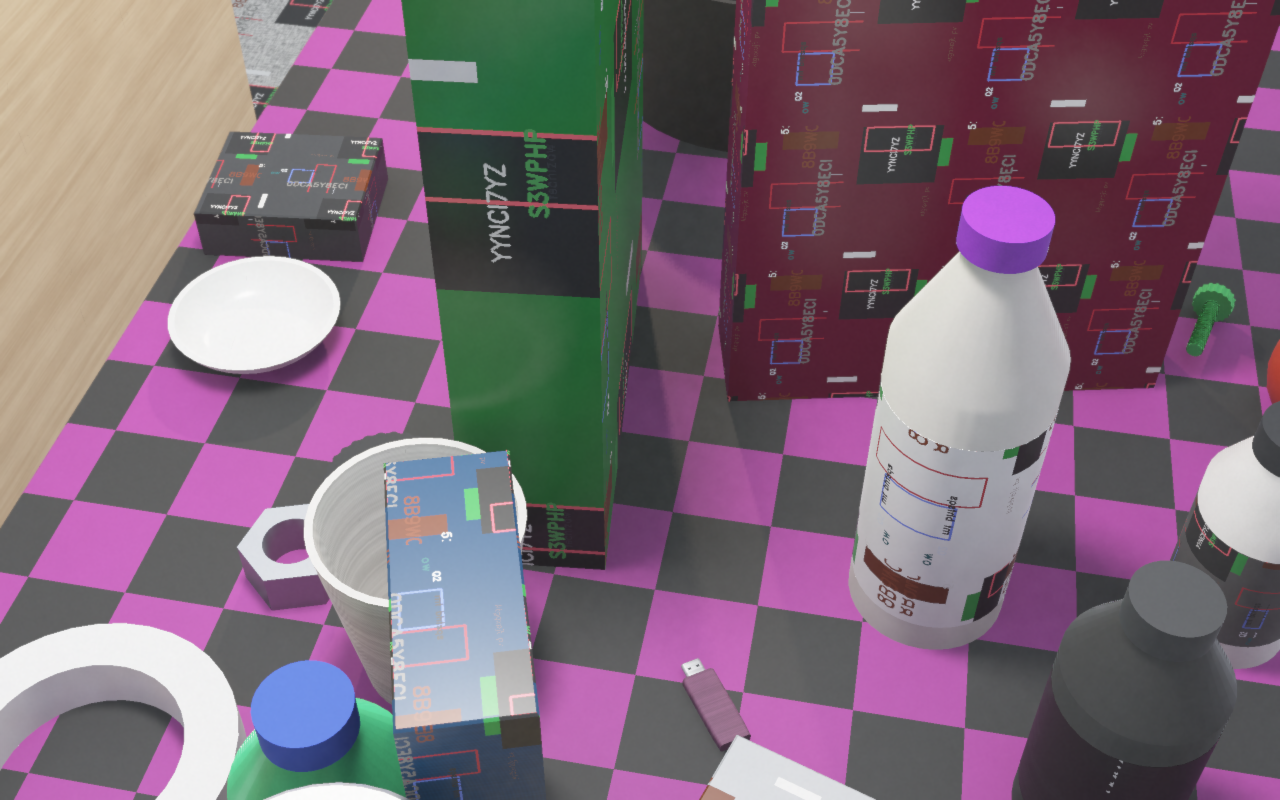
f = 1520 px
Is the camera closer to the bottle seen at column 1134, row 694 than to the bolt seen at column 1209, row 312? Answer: Yes
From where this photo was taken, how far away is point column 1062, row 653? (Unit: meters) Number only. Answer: 0.51
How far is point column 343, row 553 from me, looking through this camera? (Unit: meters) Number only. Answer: 0.58
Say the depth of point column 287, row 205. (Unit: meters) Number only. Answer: 0.77
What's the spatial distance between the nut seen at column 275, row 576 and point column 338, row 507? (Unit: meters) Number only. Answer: 0.06
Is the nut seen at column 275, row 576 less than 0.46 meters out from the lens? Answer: No
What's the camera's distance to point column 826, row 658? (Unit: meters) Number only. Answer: 0.61
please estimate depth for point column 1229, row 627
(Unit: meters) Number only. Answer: 0.59
